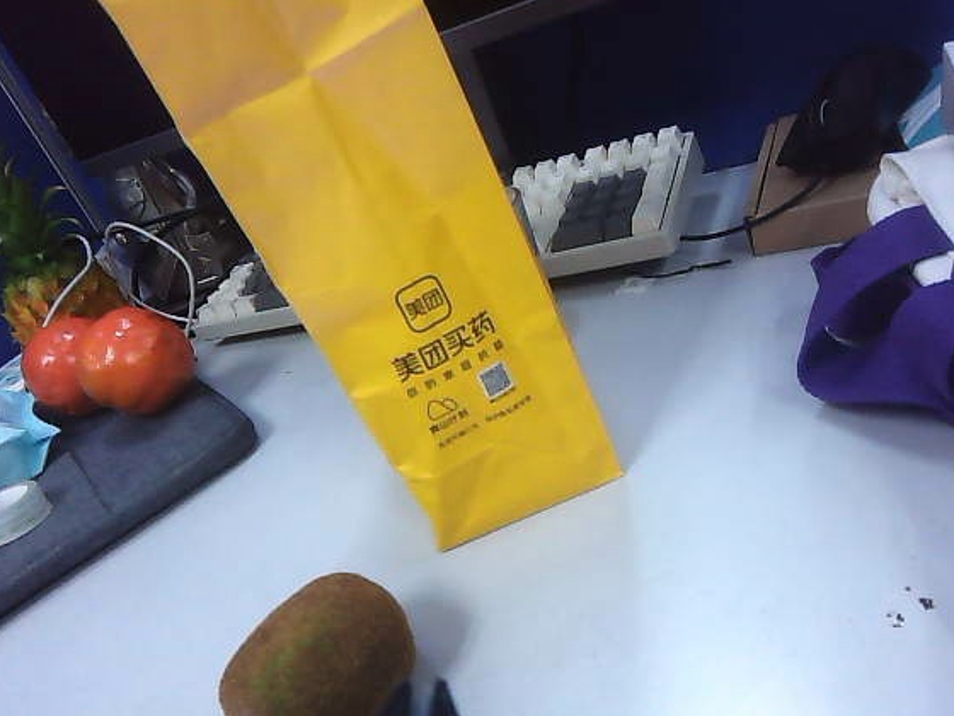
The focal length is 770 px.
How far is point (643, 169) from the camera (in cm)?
55.8
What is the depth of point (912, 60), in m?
0.487
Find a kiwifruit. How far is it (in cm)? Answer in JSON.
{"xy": [316, 669], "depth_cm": 26.5}
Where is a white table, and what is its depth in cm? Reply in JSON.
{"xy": [706, 585], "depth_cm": 29.3}
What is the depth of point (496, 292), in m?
0.313
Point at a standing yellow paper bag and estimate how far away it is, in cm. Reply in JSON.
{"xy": [401, 259], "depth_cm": 29.8}
